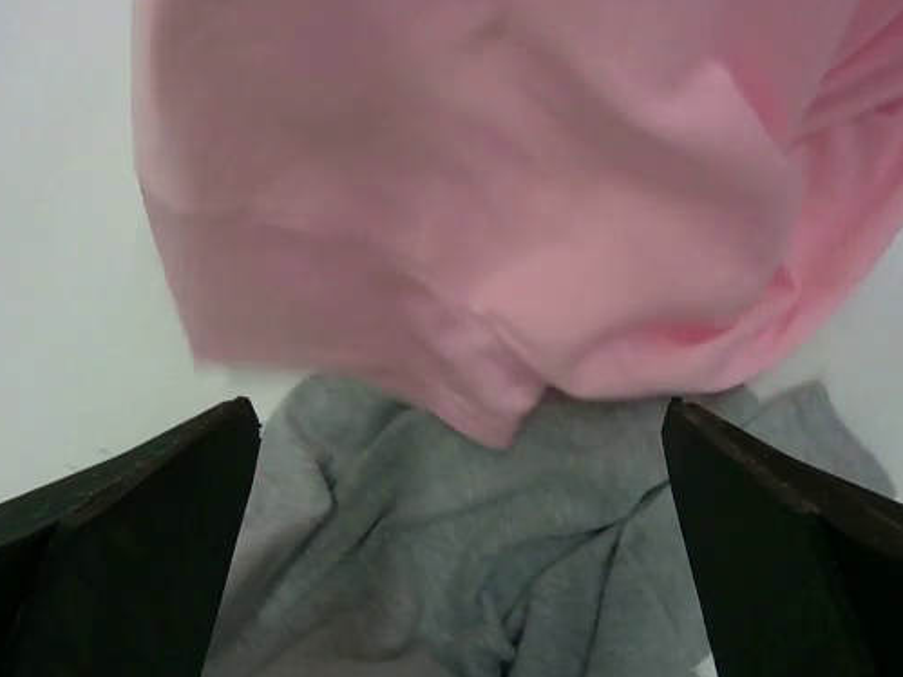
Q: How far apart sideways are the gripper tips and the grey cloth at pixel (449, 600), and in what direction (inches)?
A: left: 0.5 inches
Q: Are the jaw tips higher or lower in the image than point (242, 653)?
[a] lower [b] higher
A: [b]
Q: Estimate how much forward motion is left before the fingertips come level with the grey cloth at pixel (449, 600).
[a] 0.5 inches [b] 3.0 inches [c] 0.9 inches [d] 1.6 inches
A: [d]
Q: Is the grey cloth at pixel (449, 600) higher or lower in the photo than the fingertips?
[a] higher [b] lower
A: [b]
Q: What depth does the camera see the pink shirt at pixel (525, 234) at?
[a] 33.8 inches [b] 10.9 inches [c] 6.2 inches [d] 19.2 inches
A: [b]
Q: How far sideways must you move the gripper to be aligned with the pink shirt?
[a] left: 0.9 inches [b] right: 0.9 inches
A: [b]
